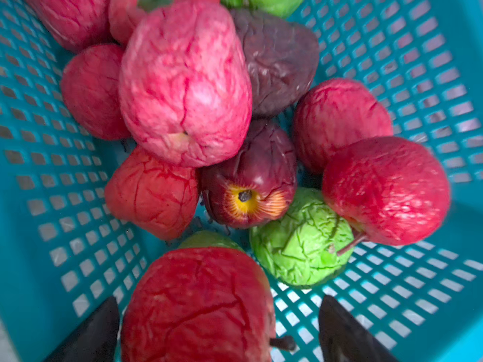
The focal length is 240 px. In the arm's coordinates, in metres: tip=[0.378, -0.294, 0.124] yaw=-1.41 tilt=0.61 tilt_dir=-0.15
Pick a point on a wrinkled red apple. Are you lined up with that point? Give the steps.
Wrinkled red apple: pixel (197, 319)
Where the gripper would land if lowered straight down: (222, 309)
Gap right in the picture ≈ -0.011 m
Gap up in the picture ≈ 0.002 m
Picture right, in the arm's axes = (cos(yaw), sin(yaw)) = (cos(-1.41), sin(-1.41)) = (0.160, -0.987)
Picture up, in the arm's axes = (-sin(yaw), cos(yaw)) = (0.987, 0.160)
Move = gap right × picture right + gap up × picture up = -0.011 × (0.160, -0.987) + 0.002 × (0.987, 0.160) = (0.000, 0.011) m
Goal = tip + move = (0.378, -0.294) + (0.000, 0.011) = (0.378, -0.283) m
Distance to move = √(0.000² + 0.011²) = 0.011 m
Lined up (within 0.02 m)? 0.011 < 0.02, so yes
